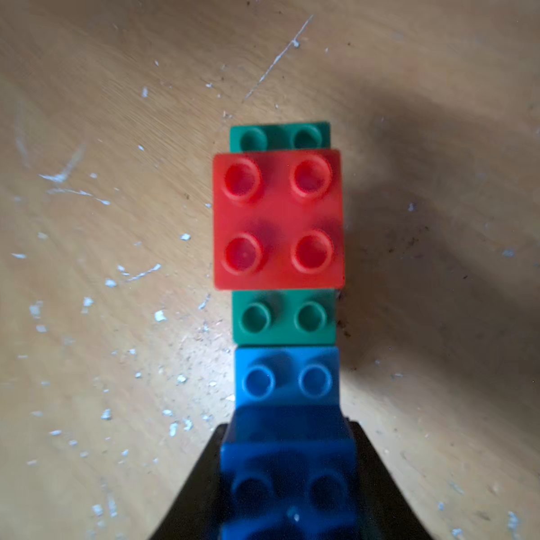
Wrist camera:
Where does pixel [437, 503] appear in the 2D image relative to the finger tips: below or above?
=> below
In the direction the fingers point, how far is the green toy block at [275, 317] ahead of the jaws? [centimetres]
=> 0.8 centimetres
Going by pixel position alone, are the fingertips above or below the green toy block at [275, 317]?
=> below
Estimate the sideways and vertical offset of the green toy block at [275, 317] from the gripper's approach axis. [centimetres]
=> left 0.1 centimetres and up 3.8 centimetres
